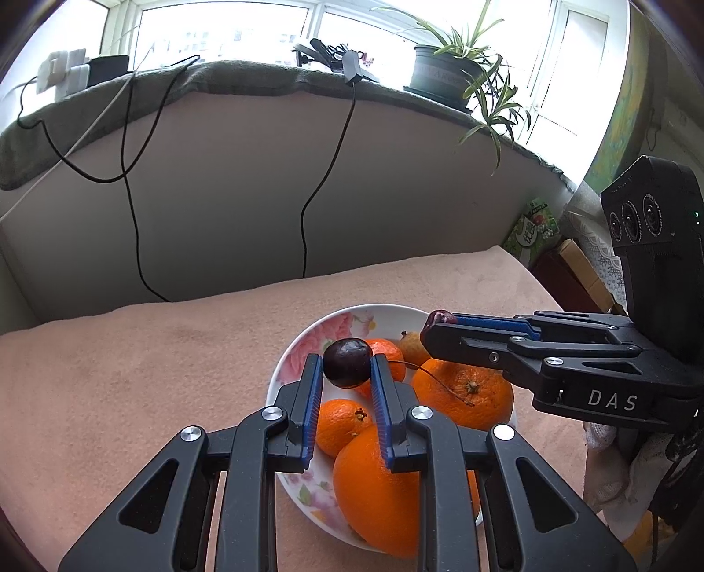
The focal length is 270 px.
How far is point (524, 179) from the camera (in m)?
0.562
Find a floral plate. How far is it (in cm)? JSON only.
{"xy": [311, 491], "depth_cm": 11.3}
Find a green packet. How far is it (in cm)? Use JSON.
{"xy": [533, 235], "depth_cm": 66.1}
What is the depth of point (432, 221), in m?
0.514
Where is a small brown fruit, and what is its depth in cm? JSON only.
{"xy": [409, 344], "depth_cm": 18.5}
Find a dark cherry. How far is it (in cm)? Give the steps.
Position in the image: (346, 358)
Edge pixels: (347, 338), (347, 388)
Size in pixels = 388 - 338 = 50 px
Actual size ≈ 2.3 cm
Distance from the camera = focal length × actual size / size in pixels = 270 × 2.3 / 50 = 12.4 cm
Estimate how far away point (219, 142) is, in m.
0.240
